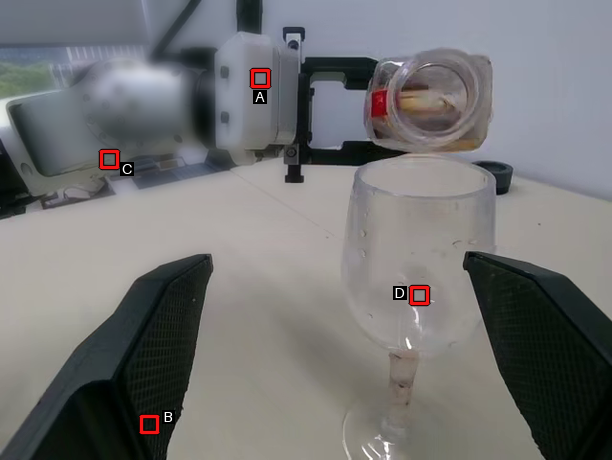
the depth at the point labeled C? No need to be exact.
~243 millimeters.
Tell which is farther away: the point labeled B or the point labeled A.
The point labeled A.
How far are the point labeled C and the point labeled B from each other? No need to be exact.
~219 millimeters.
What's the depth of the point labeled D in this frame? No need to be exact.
~172 millimeters.
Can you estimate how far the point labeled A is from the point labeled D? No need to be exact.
~128 millimeters.
